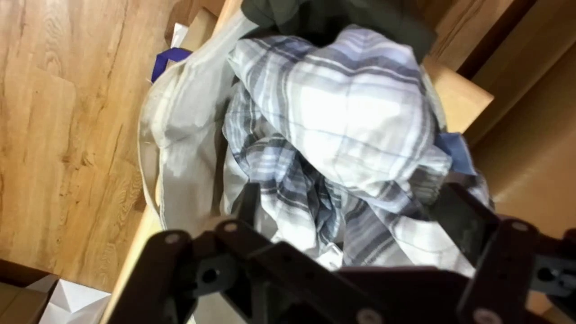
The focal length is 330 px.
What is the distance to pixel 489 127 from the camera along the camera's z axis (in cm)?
78.8

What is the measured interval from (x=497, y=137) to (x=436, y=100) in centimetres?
63.4

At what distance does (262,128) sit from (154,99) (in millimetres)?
98

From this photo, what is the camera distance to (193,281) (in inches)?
4.37

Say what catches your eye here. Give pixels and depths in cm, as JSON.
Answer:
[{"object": "laundry bag", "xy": [184, 157], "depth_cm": 31.8}, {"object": "dark garment", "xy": [333, 18], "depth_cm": 25.9}, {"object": "checkered shirt", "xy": [355, 108], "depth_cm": 20.3}]

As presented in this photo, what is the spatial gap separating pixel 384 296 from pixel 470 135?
870mm

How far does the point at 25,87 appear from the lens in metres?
1.013

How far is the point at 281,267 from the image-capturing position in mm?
88

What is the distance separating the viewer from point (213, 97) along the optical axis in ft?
1.079

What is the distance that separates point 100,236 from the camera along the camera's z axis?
4.437 feet

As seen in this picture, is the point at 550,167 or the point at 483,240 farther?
the point at 550,167

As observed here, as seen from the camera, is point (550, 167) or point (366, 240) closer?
point (366, 240)

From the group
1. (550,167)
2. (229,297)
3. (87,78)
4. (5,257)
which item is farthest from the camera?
(5,257)

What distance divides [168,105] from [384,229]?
8.01 inches

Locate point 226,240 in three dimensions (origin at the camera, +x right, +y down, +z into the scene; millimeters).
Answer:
(-21, 26, 108)

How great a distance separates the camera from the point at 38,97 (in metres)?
1.033

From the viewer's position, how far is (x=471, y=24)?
3.013ft

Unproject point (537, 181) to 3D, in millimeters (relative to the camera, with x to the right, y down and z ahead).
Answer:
(528, 41, 702)
